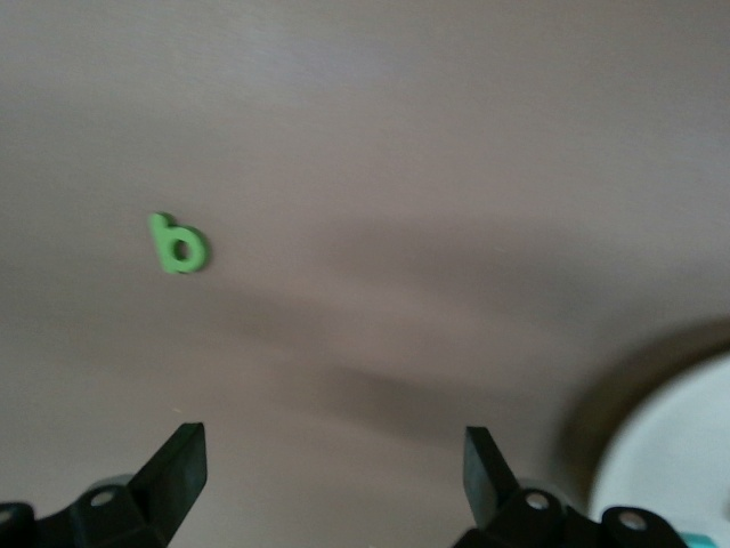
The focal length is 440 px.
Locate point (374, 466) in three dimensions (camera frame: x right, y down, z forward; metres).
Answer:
(0.004, 0.114, 0.264)

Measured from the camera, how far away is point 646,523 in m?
0.093

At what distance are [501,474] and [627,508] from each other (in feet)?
0.097

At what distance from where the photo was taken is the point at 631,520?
9.5 cm

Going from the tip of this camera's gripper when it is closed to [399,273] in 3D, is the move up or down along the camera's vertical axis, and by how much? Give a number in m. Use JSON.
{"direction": "up", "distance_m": 0.061}

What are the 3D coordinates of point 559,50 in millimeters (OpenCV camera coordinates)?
(87, -102, 198)

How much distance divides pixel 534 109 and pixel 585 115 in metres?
0.024

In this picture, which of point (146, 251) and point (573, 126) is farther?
point (146, 251)

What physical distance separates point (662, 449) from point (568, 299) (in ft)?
0.327

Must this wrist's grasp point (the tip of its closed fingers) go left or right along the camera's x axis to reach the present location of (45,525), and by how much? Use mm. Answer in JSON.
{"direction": "left", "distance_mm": 65}

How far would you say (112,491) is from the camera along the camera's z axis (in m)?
0.109

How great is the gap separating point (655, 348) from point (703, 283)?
0.040 m

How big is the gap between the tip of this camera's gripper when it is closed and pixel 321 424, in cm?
10.1

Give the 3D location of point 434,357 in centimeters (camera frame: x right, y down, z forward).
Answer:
(3.6, 4.5, 24.2)

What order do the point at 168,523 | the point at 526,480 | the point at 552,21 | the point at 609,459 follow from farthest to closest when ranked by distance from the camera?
the point at 526,480 → the point at 609,459 → the point at 552,21 → the point at 168,523

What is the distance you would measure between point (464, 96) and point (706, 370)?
174 mm

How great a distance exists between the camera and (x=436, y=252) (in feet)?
0.744

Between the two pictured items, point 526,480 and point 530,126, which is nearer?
point 530,126

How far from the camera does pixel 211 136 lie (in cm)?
22.0

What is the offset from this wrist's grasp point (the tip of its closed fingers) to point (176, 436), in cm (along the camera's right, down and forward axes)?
(-4.9, -1.0, -2.8)

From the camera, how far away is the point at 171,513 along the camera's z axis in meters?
0.124

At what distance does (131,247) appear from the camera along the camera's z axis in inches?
9.39

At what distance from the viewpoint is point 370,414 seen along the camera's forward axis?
255 mm

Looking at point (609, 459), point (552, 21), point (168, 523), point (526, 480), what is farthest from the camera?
point (526, 480)

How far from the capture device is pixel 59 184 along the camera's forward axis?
0.232 meters

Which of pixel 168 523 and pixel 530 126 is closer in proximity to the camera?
pixel 168 523

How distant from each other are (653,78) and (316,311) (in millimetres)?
196
